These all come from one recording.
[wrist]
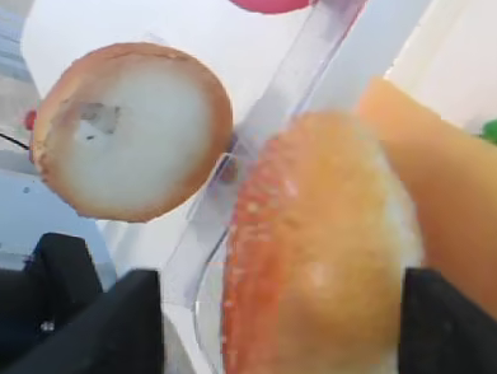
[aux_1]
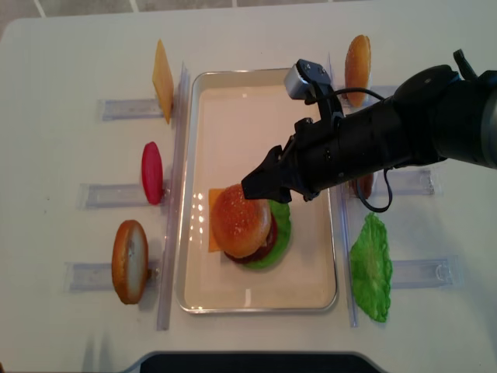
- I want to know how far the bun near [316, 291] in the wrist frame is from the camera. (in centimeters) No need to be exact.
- 12 cm.
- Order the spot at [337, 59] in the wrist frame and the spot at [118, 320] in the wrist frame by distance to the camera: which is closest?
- The spot at [118, 320] in the wrist frame.
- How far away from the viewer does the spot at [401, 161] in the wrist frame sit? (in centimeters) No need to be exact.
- 18 cm.
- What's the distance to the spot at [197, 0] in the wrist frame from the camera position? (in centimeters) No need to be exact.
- 41 cm.
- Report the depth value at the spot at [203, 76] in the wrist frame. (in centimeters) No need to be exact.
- 30 cm.
